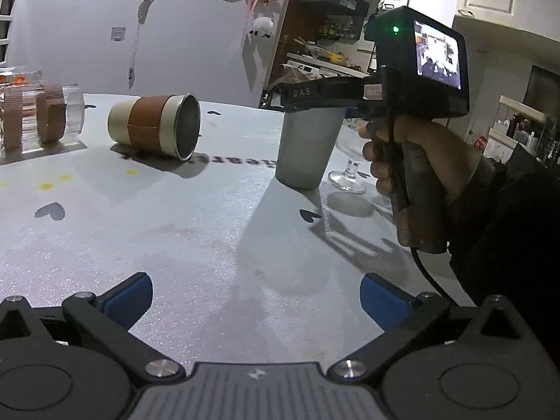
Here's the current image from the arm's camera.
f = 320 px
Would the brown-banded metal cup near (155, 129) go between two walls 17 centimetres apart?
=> Yep
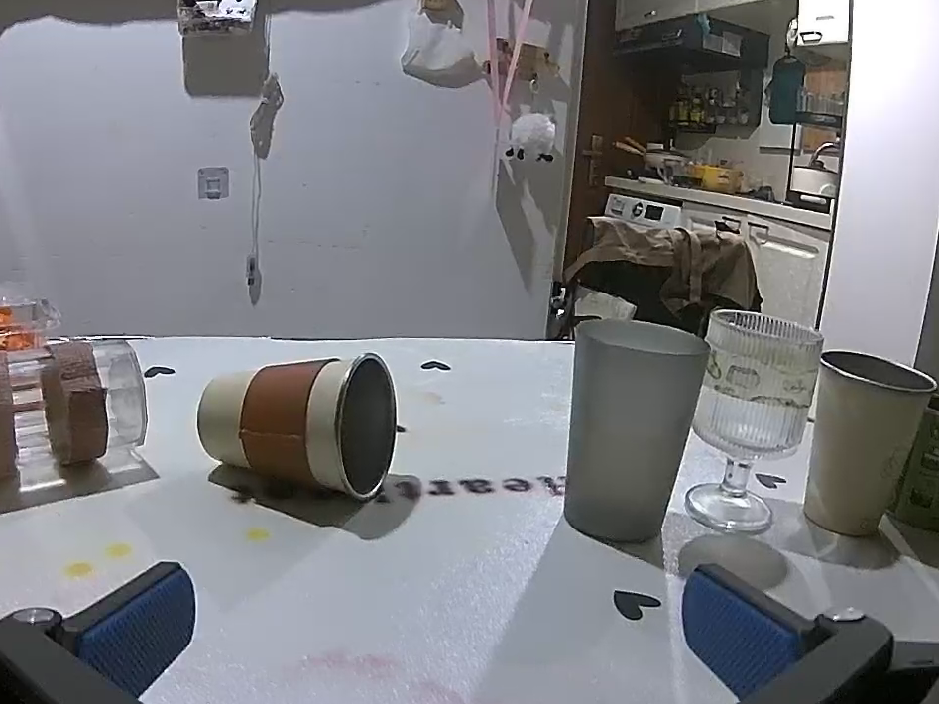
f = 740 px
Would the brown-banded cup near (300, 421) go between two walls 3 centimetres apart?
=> Nope
